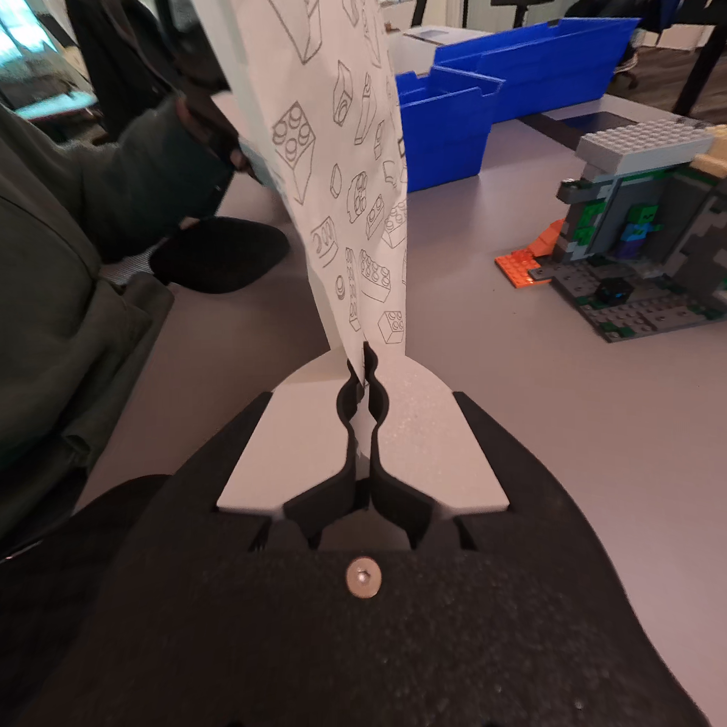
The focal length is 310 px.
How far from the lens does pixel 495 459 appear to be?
0.074 metres

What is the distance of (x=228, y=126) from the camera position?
0.762 feet

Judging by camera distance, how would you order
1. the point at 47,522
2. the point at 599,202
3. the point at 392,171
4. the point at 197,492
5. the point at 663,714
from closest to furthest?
1. the point at 663,714
2. the point at 197,492
3. the point at 392,171
4. the point at 47,522
5. the point at 599,202

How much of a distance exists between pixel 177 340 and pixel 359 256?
0.831 ft

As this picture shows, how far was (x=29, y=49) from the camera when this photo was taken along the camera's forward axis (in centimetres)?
351.0

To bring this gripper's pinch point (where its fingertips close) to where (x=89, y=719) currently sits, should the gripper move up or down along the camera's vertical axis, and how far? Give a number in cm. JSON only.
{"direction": "down", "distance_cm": 5.2}

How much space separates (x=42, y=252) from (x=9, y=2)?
21.655ft

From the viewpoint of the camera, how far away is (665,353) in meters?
0.215

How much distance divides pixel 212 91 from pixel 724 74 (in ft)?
16.109

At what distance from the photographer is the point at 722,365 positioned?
0.203 meters

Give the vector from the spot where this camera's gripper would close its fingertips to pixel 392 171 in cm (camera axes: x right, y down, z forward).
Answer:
(1.2, -7.4, -1.3)

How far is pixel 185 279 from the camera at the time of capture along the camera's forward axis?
1.147 ft

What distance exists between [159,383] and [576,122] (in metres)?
0.747

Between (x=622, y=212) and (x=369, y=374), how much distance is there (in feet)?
0.932

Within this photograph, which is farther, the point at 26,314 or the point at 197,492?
the point at 26,314

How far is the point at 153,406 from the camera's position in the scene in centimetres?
24.7

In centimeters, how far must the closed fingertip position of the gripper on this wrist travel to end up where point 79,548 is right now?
18.9

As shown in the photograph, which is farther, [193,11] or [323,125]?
[193,11]

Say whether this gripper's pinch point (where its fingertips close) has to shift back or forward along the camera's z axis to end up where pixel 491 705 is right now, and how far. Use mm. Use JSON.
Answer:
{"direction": "back", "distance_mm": 106}

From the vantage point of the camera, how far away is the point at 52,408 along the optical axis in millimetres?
214

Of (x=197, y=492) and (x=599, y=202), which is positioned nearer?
(x=197, y=492)

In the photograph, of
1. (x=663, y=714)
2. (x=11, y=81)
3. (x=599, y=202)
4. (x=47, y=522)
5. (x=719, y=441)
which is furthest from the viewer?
(x=11, y=81)

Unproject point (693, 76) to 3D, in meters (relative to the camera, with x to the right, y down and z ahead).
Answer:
(1.769, -1.538, 1.633)

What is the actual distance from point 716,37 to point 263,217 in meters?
2.550

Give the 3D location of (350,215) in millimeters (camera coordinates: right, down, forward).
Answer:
(-5, -52, 106)

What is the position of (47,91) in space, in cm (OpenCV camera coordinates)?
(-352.1, -303.6, 339.9)

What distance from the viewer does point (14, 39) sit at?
11.727ft
